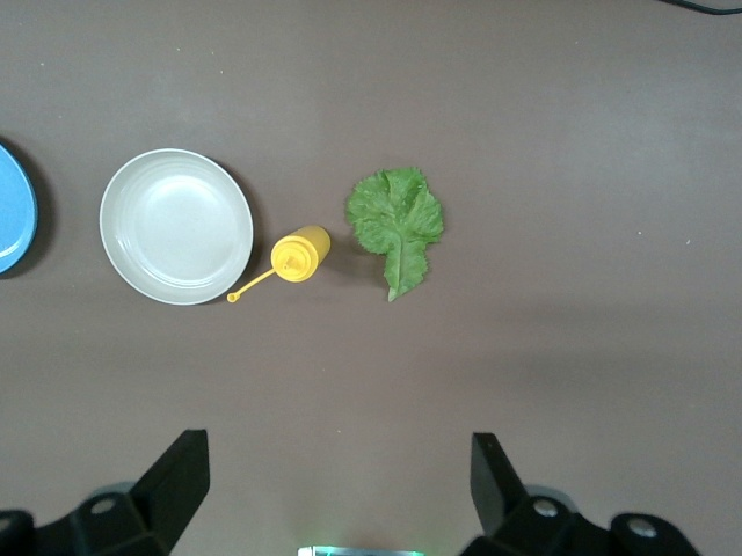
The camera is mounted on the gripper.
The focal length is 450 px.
the lettuce leaf at pixel column 392, row 211, width
Report lengths in millimetres.
around 108 mm
The blue plate at pixel column 19, row 213 from the yellow squeeze bottle at pixel column 297, row 254, distance (millimetres)?
around 417 mm
